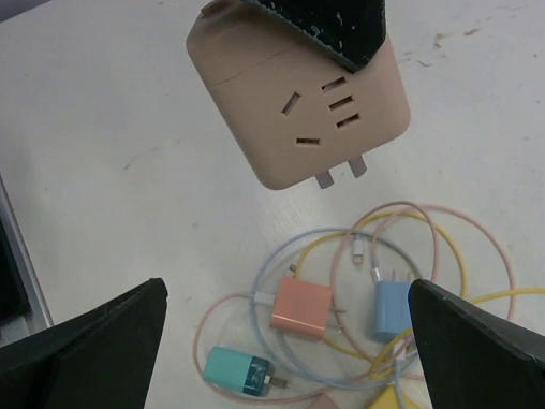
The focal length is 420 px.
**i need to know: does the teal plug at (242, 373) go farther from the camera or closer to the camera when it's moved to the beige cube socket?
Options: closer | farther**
closer

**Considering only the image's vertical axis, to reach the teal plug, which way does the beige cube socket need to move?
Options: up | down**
down

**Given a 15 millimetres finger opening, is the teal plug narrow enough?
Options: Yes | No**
No

